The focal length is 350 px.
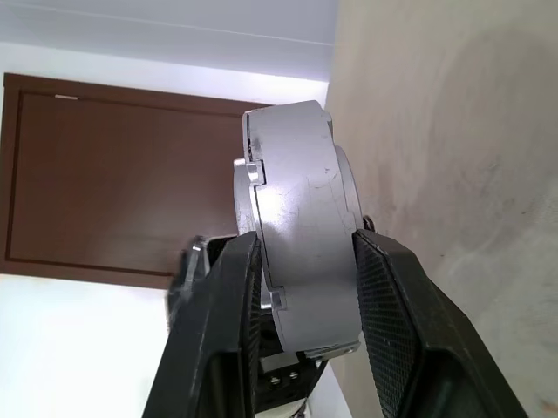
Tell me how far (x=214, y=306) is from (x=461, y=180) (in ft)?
0.49

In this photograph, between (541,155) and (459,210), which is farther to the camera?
(459,210)

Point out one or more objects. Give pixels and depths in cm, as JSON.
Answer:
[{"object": "motor housing", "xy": [301, 226], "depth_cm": 9.7}]

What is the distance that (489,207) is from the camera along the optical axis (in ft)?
0.48

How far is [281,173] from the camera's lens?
103 mm

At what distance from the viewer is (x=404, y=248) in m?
0.08

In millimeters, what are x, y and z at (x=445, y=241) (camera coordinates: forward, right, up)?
(181, 89, -18)

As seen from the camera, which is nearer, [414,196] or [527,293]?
[527,293]

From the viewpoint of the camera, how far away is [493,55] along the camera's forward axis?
148mm

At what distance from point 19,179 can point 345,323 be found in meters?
1.22

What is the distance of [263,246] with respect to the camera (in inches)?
3.80

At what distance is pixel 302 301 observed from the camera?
0.328 feet

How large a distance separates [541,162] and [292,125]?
0.293ft

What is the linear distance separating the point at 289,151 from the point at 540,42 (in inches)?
3.98

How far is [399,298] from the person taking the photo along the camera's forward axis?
0.224ft

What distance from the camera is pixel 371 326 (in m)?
0.08

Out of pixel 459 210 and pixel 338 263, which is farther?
pixel 459 210

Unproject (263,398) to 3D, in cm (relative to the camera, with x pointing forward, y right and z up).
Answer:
(17.5, -0.6, -9.8)
